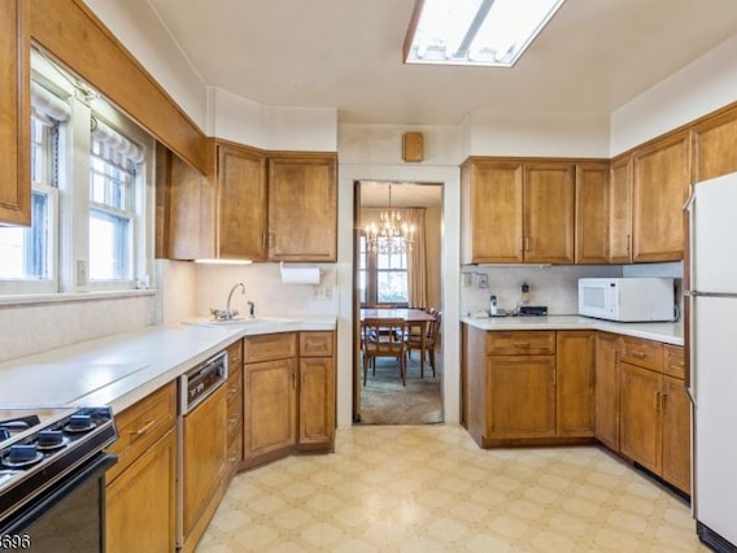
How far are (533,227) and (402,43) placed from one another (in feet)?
5.77

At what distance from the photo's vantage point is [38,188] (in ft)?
6.44

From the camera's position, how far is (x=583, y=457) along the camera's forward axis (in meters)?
3.00

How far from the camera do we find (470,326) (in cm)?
348

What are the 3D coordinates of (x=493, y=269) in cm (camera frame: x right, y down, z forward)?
(110, -6, 375)

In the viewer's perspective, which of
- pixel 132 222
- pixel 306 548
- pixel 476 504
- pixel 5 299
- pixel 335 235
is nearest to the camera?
pixel 5 299

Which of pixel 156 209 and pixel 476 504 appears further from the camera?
pixel 156 209

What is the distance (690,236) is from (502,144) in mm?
1689

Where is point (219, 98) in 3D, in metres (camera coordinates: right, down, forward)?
(-1.05, -1.26, 3.05)

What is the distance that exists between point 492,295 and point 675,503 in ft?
6.12

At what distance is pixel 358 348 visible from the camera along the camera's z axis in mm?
3721

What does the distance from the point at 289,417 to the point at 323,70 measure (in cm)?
233

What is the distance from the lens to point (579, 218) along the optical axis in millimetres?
3439

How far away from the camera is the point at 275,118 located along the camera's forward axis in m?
3.36

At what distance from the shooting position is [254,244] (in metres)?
3.25

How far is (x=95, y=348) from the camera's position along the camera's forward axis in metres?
1.96

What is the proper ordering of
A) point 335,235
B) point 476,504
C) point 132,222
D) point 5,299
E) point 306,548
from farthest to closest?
point 335,235 > point 132,222 > point 476,504 > point 306,548 > point 5,299

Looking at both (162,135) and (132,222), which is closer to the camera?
(162,135)

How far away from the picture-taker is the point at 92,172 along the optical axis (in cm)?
241

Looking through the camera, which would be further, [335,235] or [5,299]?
[335,235]

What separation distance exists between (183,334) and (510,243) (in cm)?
245

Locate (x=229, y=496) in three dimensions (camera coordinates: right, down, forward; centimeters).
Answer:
(-79, 125, 247)

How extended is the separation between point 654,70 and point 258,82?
2.61m
